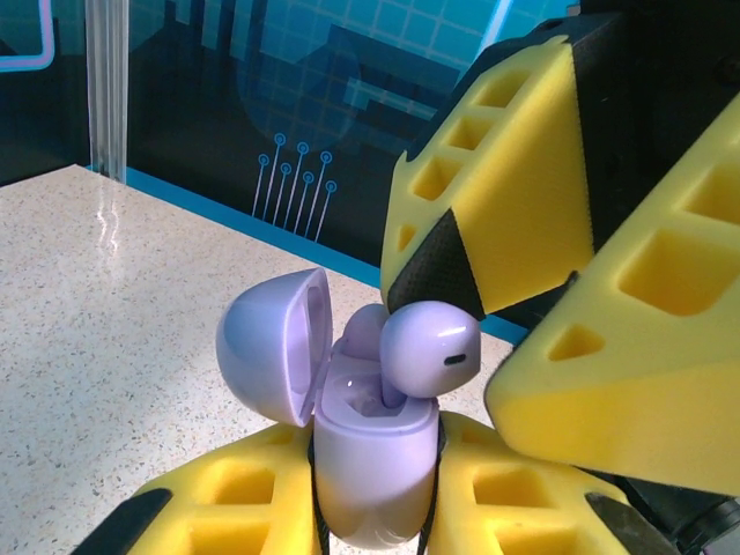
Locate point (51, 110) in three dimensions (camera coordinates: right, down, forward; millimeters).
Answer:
(-435, -227, 608)

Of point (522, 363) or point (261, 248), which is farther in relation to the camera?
point (261, 248)

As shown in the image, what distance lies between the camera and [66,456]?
0.331m

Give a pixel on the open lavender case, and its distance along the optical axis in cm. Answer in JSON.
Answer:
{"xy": [376, 463], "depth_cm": 6.8}

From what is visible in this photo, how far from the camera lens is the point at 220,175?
0.704m

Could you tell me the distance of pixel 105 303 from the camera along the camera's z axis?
466 millimetres

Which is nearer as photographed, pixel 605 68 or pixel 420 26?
pixel 605 68

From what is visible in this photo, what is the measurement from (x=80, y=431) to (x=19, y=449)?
38 mm

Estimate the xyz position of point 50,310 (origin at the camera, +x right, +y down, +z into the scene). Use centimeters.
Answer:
(-31.4, 3.3, 43.7)

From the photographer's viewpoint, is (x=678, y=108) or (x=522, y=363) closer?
(x=522, y=363)

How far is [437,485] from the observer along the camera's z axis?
7.6cm

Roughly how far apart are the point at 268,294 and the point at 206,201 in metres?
0.703

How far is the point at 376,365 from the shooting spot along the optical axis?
3.35 inches

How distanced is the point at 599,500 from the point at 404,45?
58.4cm

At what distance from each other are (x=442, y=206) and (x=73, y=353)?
17.14 inches

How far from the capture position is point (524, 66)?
9.2cm

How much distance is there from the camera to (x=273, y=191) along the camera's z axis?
693 millimetres

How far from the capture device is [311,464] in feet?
0.253
